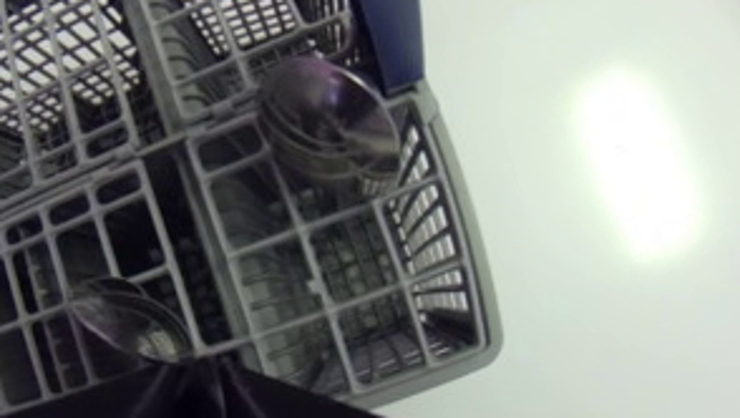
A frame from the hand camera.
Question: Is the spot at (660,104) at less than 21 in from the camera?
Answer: yep

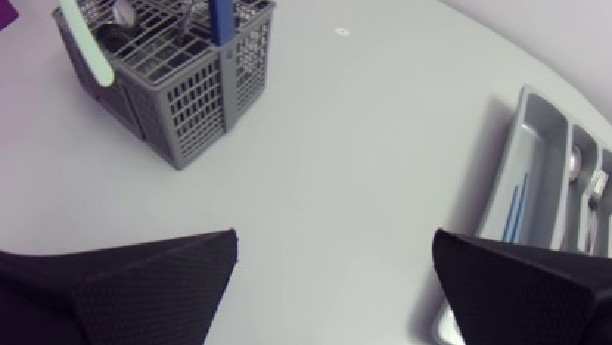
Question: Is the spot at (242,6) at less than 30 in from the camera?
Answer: yep

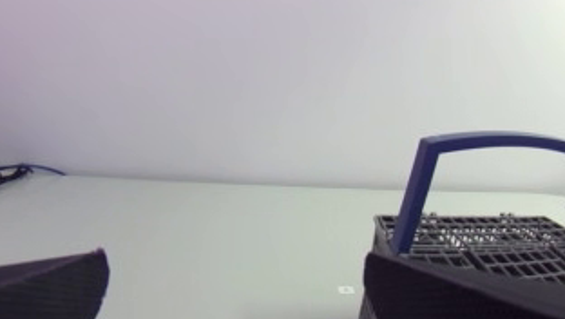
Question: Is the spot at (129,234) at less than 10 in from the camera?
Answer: nope

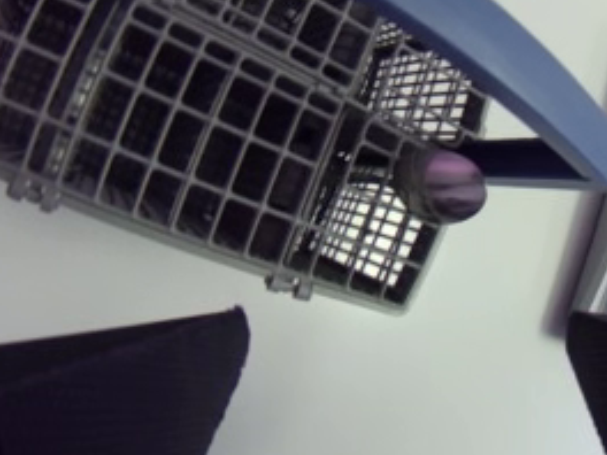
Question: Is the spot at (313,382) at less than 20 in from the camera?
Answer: yep

